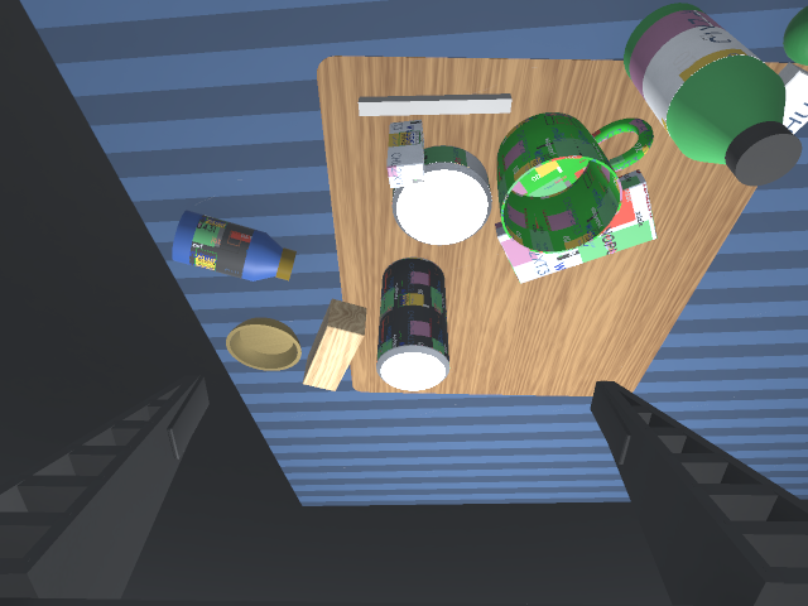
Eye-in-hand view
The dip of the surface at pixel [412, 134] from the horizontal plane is 90°.
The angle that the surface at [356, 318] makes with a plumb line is 0°.
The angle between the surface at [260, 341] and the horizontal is 0°.
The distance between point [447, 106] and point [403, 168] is 3 in.
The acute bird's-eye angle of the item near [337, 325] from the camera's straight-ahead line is 21°.
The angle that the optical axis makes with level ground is 43°.
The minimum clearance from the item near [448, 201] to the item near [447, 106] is 1 in.
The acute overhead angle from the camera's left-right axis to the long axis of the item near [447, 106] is 2°.
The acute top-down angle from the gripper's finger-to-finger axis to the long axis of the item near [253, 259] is 20°.
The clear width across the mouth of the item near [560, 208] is 3 in.
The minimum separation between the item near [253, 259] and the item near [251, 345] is 3 in.
